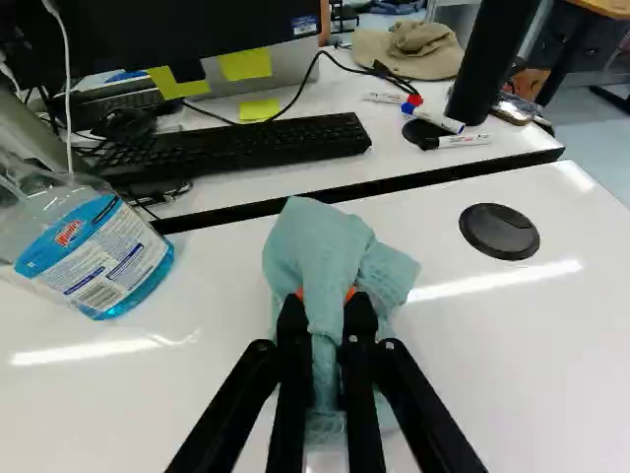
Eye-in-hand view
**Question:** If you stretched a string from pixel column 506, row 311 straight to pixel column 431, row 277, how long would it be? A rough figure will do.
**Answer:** 8 centimeters

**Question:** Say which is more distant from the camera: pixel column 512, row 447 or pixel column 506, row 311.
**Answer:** Pixel column 506, row 311

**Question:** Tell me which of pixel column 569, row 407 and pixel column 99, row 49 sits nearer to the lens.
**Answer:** Pixel column 569, row 407

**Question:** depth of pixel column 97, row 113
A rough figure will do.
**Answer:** 51 centimeters

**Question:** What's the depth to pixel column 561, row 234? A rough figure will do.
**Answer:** 28 centimeters

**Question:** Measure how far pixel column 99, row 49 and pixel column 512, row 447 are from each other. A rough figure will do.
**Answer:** 59 centimeters

